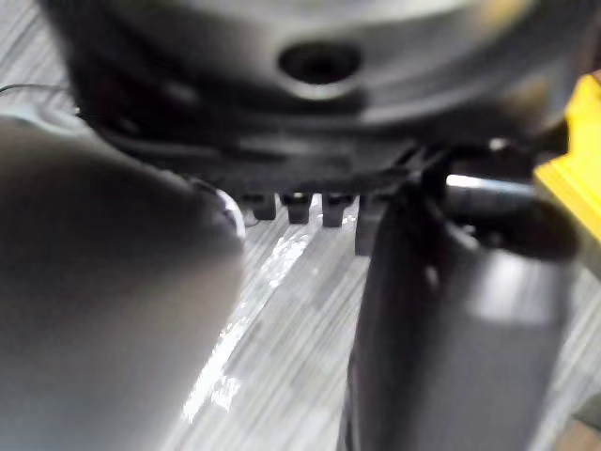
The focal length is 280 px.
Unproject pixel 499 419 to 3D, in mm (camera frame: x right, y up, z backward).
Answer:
(29, -28, -44)

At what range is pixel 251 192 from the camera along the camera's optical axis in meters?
0.075

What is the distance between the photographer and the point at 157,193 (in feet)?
0.287

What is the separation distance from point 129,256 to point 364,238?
0.320 feet

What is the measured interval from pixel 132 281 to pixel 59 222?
0.035 metres

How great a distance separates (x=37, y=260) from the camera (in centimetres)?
8.8

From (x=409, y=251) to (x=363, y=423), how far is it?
0.148 ft

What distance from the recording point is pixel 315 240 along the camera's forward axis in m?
0.684

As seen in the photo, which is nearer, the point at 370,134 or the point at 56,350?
the point at 370,134

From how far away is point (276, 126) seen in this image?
0.046 m

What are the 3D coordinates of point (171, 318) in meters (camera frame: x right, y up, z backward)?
(-0.055, -0.030, -0.109)

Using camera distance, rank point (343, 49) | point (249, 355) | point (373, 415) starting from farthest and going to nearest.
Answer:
point (249, 355) → point (373, 415) → point (343, 49)

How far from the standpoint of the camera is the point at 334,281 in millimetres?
696

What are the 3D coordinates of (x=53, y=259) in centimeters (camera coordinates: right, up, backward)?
(-8.8, -0.7, -9.3)

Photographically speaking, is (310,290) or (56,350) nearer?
(56,350)

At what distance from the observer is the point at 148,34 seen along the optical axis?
3.7 centimetres

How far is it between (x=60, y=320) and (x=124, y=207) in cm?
5.3

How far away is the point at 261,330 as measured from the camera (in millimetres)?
672

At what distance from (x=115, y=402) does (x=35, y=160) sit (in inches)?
2.79

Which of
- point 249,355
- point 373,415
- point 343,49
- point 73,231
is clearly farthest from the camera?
point 249,355

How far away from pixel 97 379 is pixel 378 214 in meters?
0.095

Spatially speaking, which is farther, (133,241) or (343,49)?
(133,241)

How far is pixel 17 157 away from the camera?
2.69 inches
